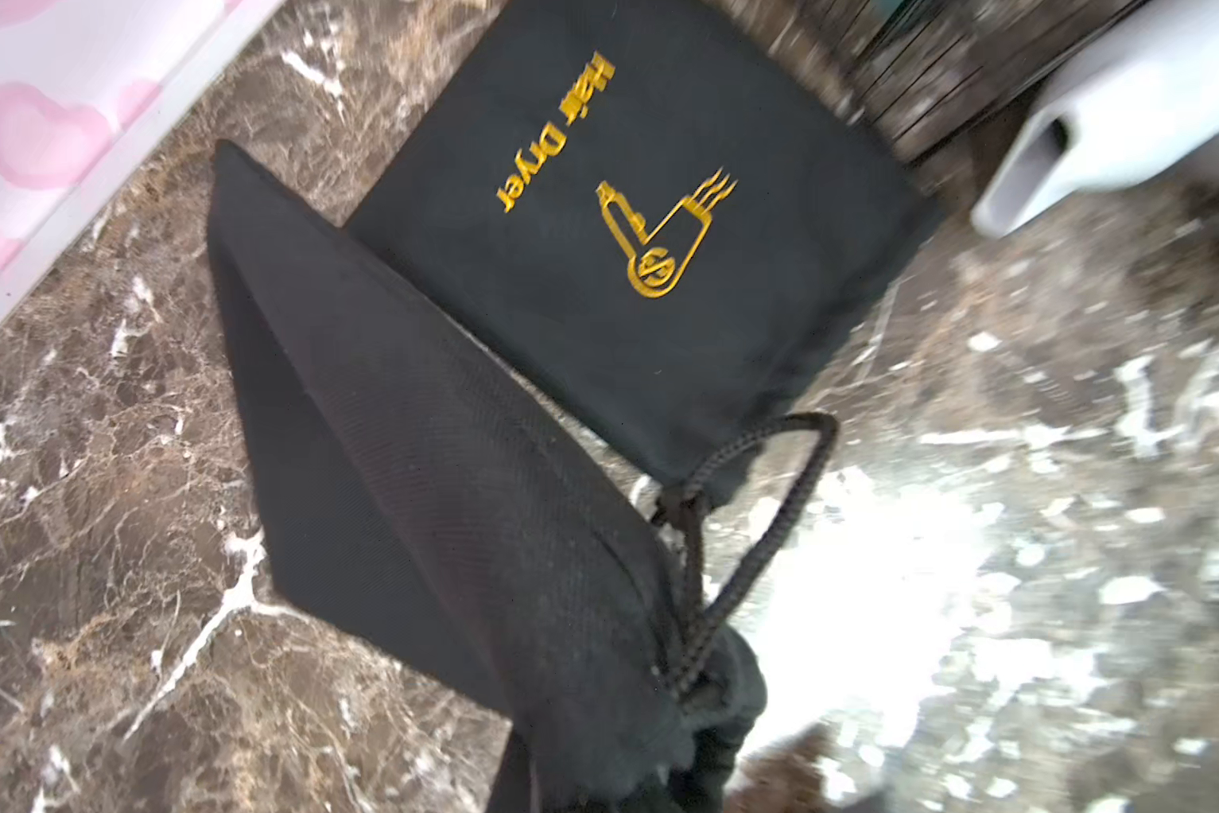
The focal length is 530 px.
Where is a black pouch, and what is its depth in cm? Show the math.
Location: (625, 198)
Edge pixels: (461, 67), (828, 357)
Span in the image = √((828 - 461)² + (357 - 67)²) = 468 px
True span ≈ 24.1 cm
Distance = focal length · true span / span in the image = 530 · 24.1 / 468 = 27.3 cm
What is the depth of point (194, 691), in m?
0.294
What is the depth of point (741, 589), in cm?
11.1
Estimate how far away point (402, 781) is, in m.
0.290
